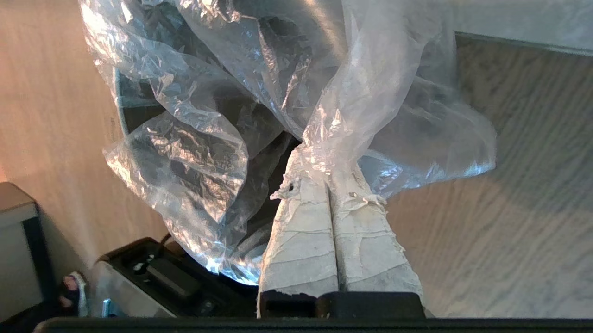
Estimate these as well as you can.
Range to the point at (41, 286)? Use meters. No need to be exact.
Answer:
I'd estimate 1.38 meters.
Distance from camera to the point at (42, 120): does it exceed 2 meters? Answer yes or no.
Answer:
No.
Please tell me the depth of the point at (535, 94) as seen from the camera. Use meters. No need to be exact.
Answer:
I'd estimate 0.34 meters.
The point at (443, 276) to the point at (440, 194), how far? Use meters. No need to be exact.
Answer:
~0.14 meters
